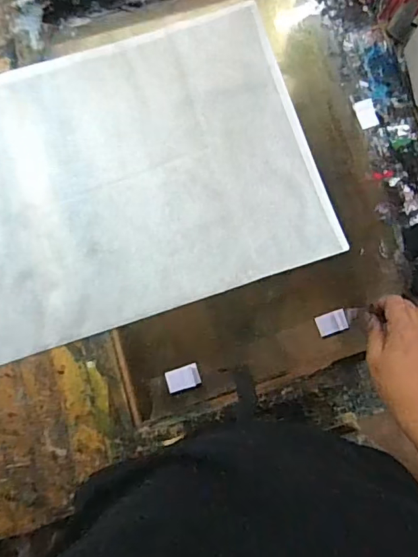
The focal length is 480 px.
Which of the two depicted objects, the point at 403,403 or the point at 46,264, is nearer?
the point at 403,403

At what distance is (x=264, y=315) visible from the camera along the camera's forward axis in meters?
0.66

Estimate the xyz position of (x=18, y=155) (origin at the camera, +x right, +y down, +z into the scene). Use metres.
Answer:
(-0.274, -0.180, 0.694)

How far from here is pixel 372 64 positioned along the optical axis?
0.67m

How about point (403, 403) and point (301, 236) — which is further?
point (301, 236)

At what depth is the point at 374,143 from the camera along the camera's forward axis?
66.6 cm

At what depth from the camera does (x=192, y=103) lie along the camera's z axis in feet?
2.30

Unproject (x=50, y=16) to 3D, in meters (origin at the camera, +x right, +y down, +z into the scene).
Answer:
(-0.240, -0.399, 0.707)

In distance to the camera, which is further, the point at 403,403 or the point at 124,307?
the point at 124,307

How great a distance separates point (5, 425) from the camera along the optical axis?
0.66 m

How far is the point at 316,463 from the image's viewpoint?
60.4 cm

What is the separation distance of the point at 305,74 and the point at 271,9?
119mm

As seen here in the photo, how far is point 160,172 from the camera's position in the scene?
69.0cm

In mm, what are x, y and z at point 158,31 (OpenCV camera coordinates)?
(-76, -376, 698)

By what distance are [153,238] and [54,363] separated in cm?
21.2

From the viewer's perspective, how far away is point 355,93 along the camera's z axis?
0.67 metres

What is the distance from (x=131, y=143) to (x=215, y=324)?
28.9 cm

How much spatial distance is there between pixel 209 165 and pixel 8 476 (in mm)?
488

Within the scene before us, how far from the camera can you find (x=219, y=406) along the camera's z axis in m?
0.65

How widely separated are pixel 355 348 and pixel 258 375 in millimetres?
135

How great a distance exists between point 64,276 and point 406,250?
47.7 cm
